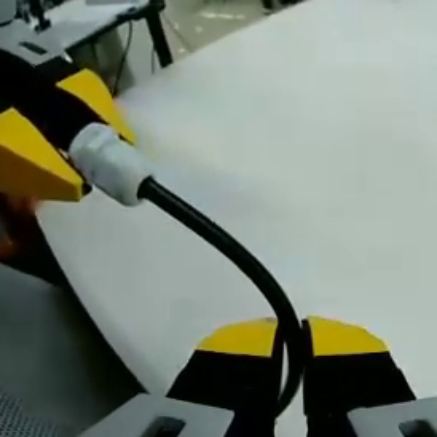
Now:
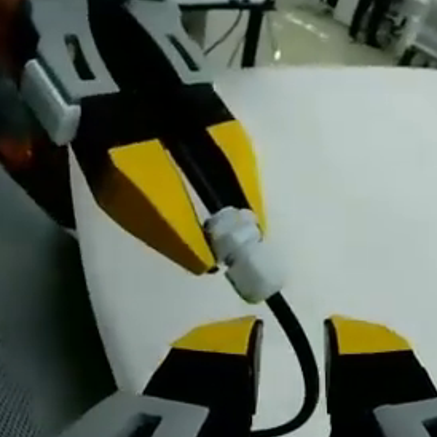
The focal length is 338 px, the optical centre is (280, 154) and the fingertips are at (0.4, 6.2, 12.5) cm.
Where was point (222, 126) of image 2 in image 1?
[71, 78]
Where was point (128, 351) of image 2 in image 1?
[149, 360]
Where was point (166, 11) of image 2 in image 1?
[16, 29]
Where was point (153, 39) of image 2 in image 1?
[6, 50]
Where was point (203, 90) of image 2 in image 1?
[52, 63]
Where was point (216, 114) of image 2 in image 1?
[64, 73]
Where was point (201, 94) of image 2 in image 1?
[51, 67]
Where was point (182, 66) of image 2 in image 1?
[32, 55]
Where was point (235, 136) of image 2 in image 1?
[86, 81]
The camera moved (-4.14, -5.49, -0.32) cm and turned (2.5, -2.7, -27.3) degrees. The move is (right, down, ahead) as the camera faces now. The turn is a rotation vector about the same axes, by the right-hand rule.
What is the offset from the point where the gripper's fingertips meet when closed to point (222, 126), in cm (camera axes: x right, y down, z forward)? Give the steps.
Match in image 1: (71, 78)
Lens distortion: too large to triangulate
Depth ~ 13.0 cm
Right of the camera = (x - centre x) * depth / focal length = (222 - 280) * 13.0 / 338 = -2.2 cm
Down from the camera = (y - centre y) * depth / focal length = (126 - 154) * 13.0 / 338 = -1.1 cm
Offset = (right, down, depth) - fingertips = (-2.2, -1.1, 13.0) - (0.4, 6.2, 12.5) = (-2.6, -7.3, 0.5) cm
Between the fingers? no
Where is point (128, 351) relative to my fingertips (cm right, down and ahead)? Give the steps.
Match in image 1: (149, 360)
Lens distortion: too large to triangulate
Depth ~ 21.6 cm
Right of the camera ~ -12.1 cm
Down from the camera ~ 15.7 cm
Offset = (right, down, depth) - fingertips = (-12.1, 15.7, 21.6) - (0.4, 6.2, 12.5) = (-12.5, 9.5, 9.1) cm
Between the fingers? no
